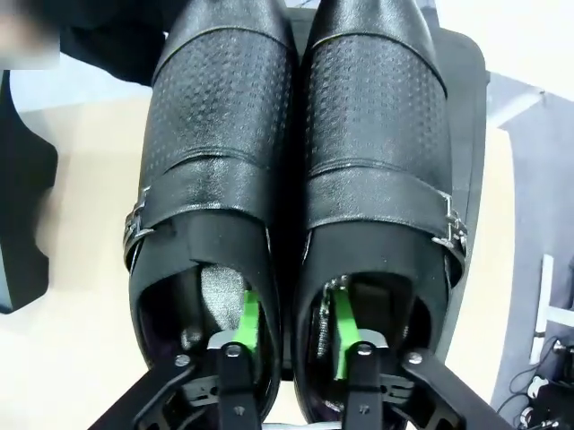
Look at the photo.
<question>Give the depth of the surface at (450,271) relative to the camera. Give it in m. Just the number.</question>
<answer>0.123</answer>
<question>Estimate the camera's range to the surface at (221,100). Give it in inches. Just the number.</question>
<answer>4.9</answer>
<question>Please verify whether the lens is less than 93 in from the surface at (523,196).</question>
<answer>yes</answer>
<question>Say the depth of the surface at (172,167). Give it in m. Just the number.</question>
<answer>0.120</answer>
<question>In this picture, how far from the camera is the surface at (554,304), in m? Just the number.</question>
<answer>1.045</answer>
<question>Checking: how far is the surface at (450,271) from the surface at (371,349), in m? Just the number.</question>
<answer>0.050</answer>
